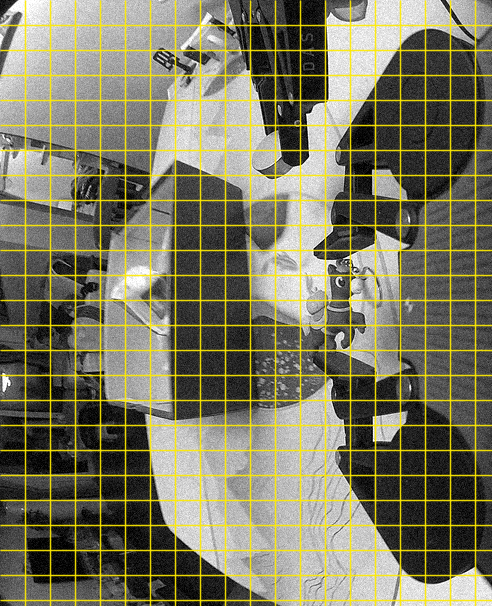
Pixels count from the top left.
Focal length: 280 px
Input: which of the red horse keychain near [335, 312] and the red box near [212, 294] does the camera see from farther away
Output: the red box
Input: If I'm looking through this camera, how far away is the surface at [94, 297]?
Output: 167.0cm
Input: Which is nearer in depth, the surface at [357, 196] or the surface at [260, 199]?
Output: the surface at [357, 196]
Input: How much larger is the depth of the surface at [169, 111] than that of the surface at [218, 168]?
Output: 24.8cm
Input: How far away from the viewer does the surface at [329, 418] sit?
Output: 23.5cm
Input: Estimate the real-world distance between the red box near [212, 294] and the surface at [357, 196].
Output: 21.4cm
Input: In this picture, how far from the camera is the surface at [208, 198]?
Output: 31.0cm
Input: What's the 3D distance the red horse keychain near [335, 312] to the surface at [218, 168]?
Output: 36.6cm
